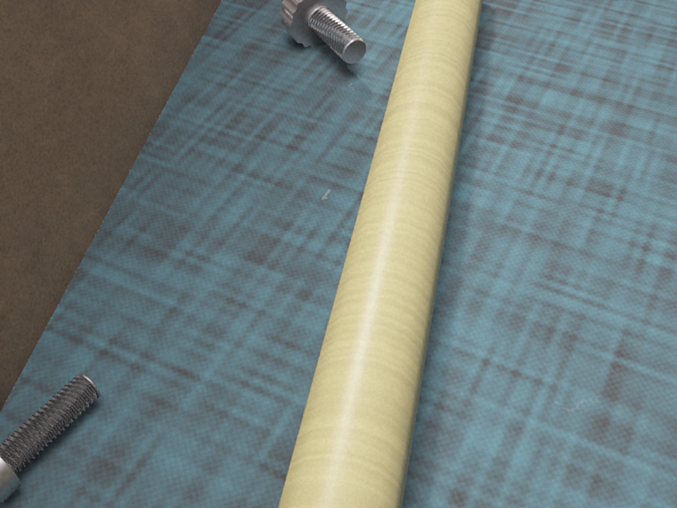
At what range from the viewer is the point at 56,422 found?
191 millimetres

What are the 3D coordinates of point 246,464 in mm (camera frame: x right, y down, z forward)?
(-21, 49, 193)

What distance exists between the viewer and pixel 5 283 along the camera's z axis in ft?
0.647

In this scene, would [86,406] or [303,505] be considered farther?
[86,406]

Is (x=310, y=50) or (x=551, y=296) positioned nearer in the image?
(x=551, y=296)

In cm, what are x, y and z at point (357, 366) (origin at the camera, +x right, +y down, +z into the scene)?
(0.4, 2.5, 18.1)

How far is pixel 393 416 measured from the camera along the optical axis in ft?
0.575

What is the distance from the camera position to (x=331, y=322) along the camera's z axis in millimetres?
197

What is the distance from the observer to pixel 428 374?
0.211m

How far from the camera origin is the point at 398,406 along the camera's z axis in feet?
0.584

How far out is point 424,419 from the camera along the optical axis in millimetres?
201

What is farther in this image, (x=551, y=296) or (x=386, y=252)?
(x=551, y=296)

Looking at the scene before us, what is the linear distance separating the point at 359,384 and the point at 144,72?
0.140 meters

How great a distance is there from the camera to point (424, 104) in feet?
0.812

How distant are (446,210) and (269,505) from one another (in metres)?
0.093

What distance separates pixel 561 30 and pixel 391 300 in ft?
0.588

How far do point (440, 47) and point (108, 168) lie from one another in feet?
0.367
